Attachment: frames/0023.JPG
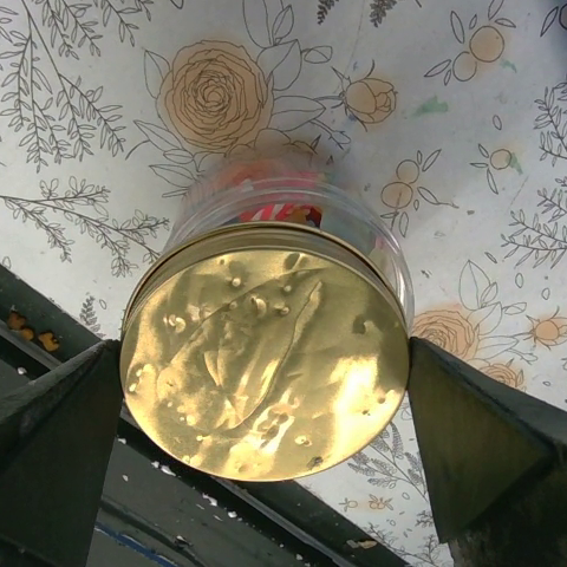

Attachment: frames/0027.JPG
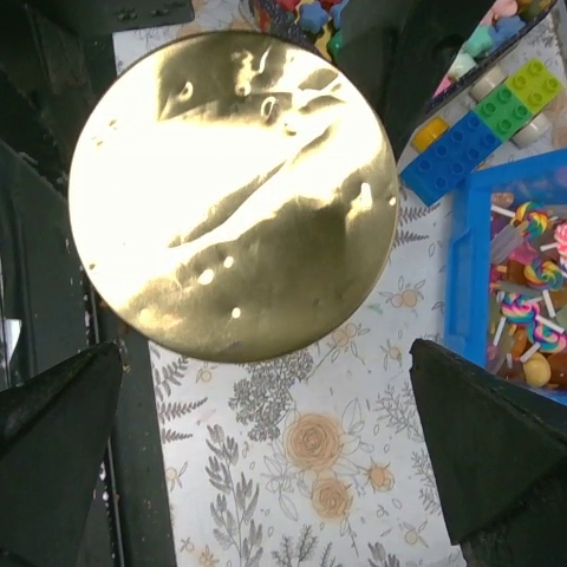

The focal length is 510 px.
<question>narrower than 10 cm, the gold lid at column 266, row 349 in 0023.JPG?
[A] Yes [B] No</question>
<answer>A</answer>
